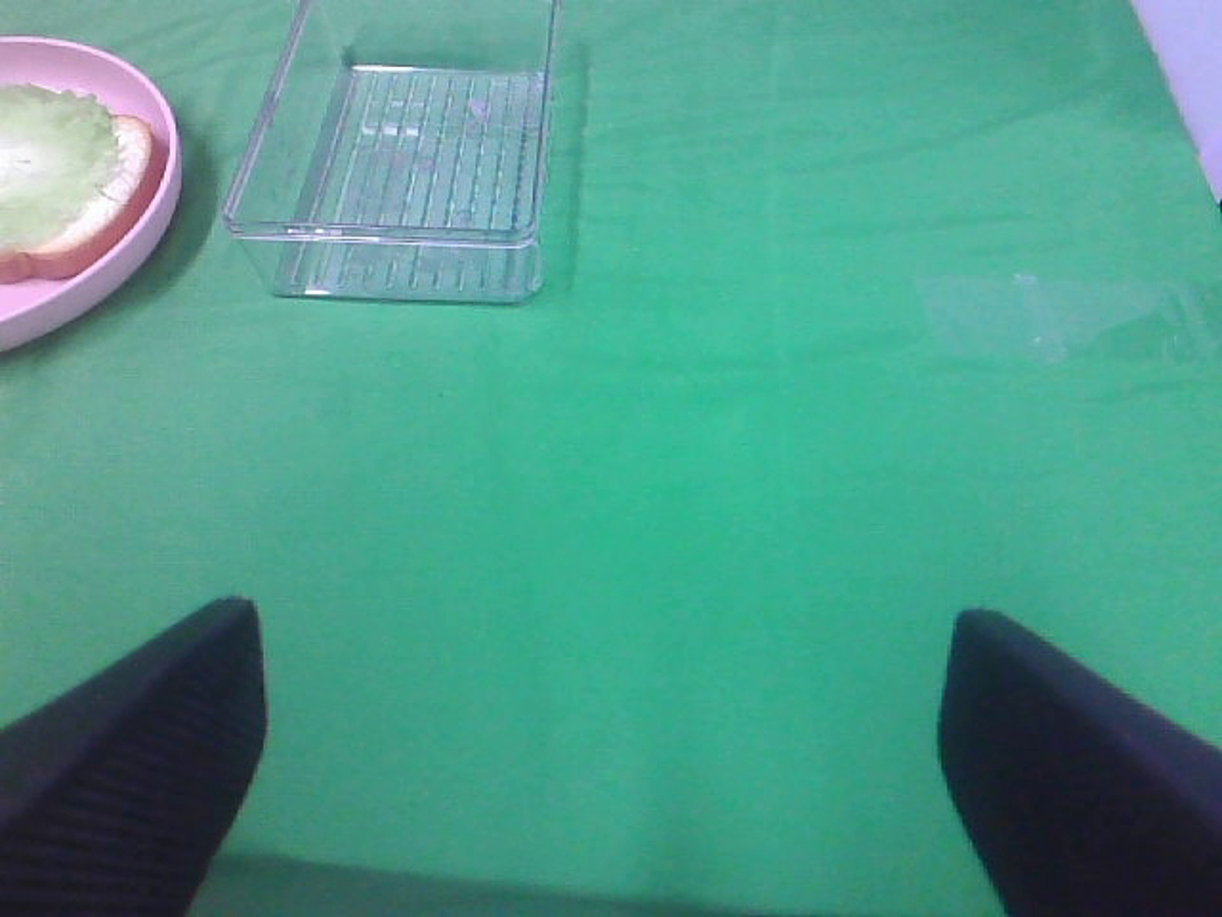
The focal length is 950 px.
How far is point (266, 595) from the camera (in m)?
0.35
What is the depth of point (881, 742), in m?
0.32
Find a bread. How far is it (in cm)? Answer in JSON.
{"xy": [111, 211], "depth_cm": 43.0}
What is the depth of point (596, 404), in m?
0.40
